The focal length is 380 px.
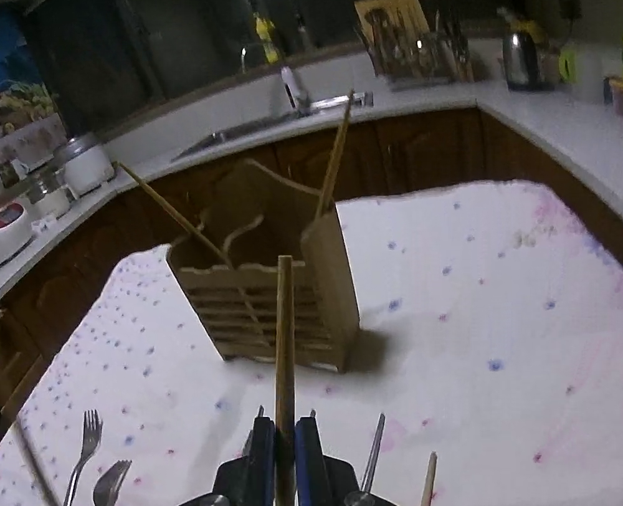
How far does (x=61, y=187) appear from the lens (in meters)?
1.470

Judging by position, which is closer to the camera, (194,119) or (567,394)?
(567,394)

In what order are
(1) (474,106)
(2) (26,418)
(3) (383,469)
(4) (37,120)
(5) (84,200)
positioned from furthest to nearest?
1. (4) (37,120)
2. (5) (84,200)
3. (1) (474,106)
4. (2) (26,418)
5. (3) (383,469)

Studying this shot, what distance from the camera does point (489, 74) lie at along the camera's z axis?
1512 millimetres

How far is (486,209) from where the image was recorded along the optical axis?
20.33 inches

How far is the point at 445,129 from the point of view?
1207mm

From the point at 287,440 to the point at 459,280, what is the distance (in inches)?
13.79

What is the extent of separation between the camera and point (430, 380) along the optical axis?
30.2 centimetres

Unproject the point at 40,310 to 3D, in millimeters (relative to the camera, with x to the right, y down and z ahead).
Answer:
(-883, 149, 1019)

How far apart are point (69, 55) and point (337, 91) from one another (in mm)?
1672

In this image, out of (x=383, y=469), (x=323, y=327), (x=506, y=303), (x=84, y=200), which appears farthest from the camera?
(x=84, y=200)

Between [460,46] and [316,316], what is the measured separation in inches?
60.69

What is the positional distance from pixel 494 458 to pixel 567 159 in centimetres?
54.4

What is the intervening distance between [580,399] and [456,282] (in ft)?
0.638

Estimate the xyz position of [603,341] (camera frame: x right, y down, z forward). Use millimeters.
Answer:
(270, 64, 271)

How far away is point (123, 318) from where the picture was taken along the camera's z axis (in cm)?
54.4

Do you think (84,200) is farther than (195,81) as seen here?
No

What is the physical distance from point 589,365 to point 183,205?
1.460 meters

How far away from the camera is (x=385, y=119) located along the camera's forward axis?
4.016ft

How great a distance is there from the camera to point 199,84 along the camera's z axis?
6.274 feet

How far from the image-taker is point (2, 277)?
0.971m

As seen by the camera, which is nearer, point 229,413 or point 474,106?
point 229,413

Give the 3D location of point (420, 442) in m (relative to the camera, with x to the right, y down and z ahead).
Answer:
(0.085, 0.137, 0.253)
